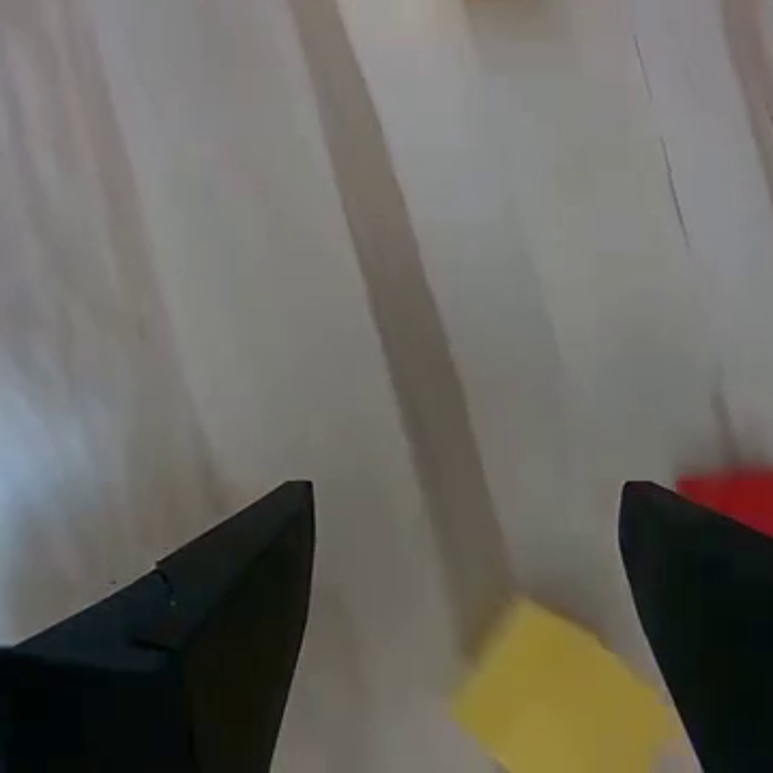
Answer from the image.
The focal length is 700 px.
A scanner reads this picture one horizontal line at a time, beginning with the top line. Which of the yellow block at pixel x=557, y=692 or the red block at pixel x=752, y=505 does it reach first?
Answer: the red block
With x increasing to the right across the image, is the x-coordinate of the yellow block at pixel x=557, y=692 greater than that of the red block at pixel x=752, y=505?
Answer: no
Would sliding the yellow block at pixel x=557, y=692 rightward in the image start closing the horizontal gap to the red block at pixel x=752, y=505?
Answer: yes
